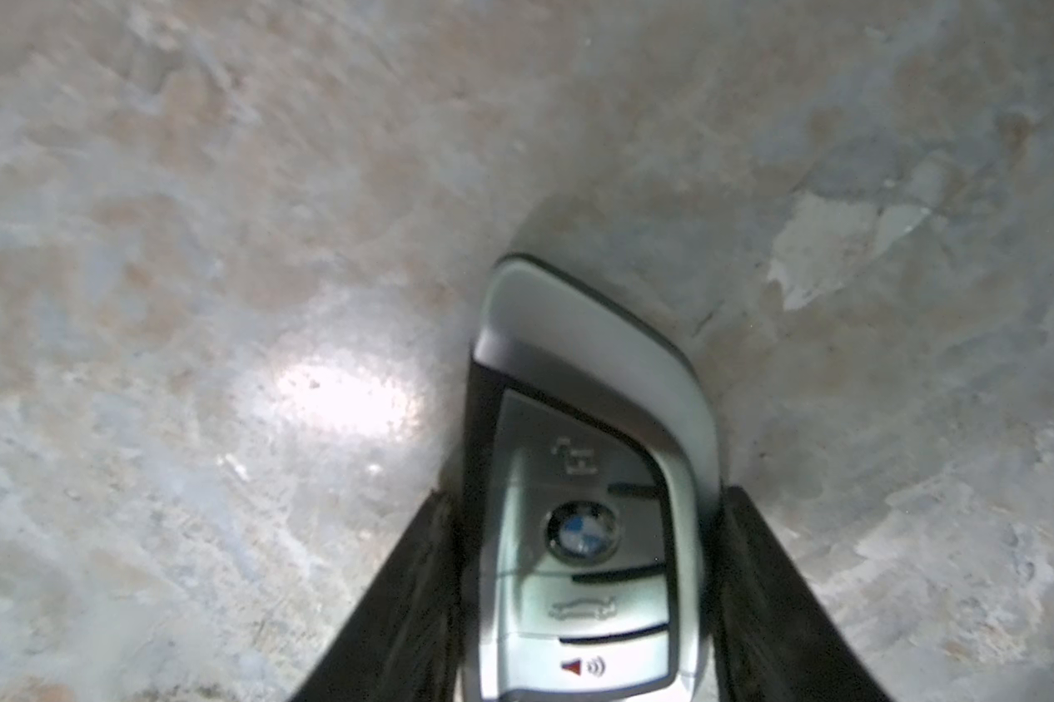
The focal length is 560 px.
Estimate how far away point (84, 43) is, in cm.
7.3
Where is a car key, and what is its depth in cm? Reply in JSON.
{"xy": [595, 561], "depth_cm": 8.6}
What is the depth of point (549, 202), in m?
0.08
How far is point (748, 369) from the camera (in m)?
0.09
